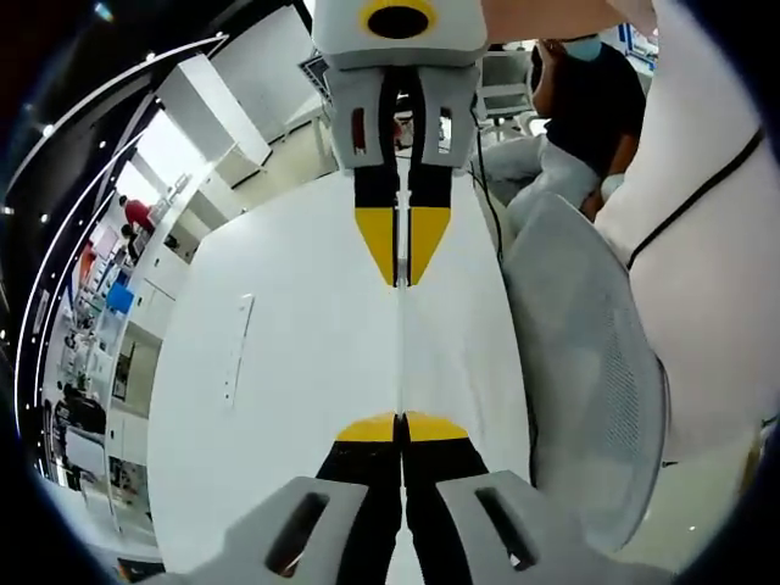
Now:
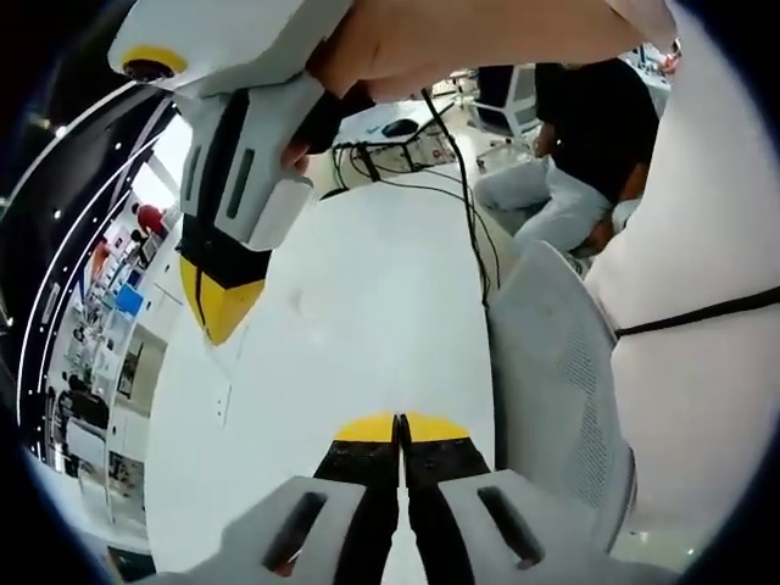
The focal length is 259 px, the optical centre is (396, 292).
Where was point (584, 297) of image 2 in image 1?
[595, 239]
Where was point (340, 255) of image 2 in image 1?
[348, 225]
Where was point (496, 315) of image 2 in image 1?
[511, 265]
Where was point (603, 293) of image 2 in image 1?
[611, 235]
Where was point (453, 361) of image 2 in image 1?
[475, 313]
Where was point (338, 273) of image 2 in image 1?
[347, 241]
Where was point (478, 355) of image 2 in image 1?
[497, 306]
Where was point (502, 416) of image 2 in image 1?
[526, 362]
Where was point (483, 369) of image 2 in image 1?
[504, 319]
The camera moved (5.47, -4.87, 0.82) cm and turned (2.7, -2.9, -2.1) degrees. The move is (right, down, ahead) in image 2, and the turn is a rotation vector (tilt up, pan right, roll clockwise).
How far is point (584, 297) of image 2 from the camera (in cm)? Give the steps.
In image 1: (595, 239)
Lens distortion: too large to triangulate
Depth by eye ~ 21.3 cm
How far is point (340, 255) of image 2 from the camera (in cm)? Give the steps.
In image 1: (348, 225)
Lens distortion: small
Corrected for the turn = (348, 225) rotated by (-2.7, 2.9, 2.1) degrees = (364, 237)
Shift in x = 364 - 340 = 24 px
Pixels from centre = 364 - 396 = -32 px
Depth = (focal length * move right - pixels from centre * move ahead) / shift = (259 * 5.47 - (-32) * 0.82) / 24 = (1416.73 - (-26.24)) / 24 = 1442.97 / 24 = 60.1 cm
